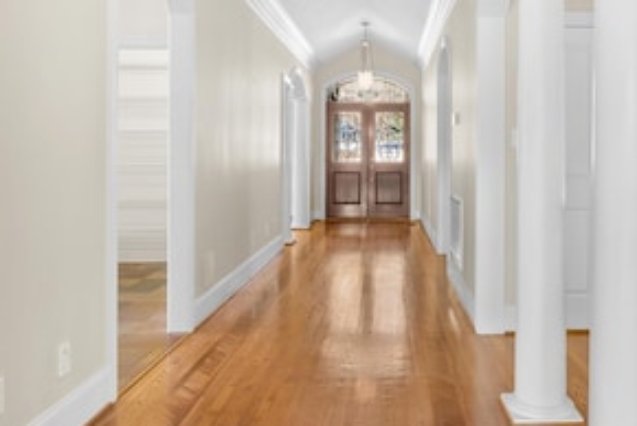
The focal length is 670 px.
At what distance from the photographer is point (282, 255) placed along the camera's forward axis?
7.82m

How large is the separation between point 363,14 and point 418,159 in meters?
3.44

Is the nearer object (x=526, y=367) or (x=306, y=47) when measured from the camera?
(x=526, y=367)

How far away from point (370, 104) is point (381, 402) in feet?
29.3

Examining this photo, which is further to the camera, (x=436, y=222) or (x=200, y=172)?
(x=436, y=222)

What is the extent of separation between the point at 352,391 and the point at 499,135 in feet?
6.01

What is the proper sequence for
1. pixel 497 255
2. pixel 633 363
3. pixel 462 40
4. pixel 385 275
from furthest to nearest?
pixel 385 275
pixel 462 40
pixel 497 255
pixel 633 363

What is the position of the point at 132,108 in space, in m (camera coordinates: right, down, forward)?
(-1.97, -1.16, 7.50)

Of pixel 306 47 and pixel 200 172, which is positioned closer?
pixel 200 172

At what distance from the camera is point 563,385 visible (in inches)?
116

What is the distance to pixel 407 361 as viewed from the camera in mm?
3843

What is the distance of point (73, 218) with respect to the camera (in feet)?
9.74

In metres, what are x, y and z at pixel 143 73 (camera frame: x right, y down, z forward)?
(-1.86, -1.54, 7.46)

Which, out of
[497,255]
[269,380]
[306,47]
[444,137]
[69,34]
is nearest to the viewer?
[69,34]

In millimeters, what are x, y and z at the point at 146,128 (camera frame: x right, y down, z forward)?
(-1832, -946, 7525)

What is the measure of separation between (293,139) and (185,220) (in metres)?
5.97

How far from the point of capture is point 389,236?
959 cm

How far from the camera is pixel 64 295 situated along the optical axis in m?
2.94

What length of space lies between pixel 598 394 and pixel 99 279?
7.47 feet

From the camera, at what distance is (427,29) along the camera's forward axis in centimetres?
814

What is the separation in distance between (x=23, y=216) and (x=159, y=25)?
4359 mm

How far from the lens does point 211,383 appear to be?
3.61 metres

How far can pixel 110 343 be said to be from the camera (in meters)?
3.39
